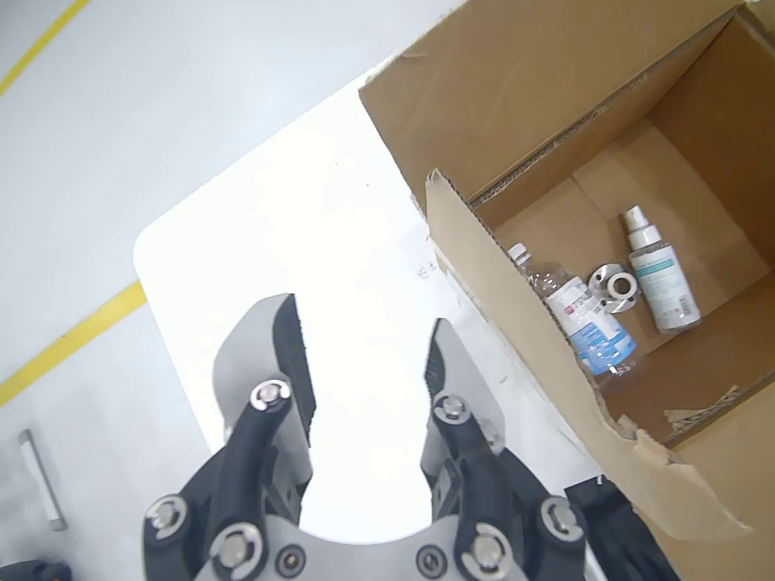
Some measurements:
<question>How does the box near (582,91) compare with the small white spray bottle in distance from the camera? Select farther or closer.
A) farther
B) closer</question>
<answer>B</answer>
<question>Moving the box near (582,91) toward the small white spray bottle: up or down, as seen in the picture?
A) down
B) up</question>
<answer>A</answer>
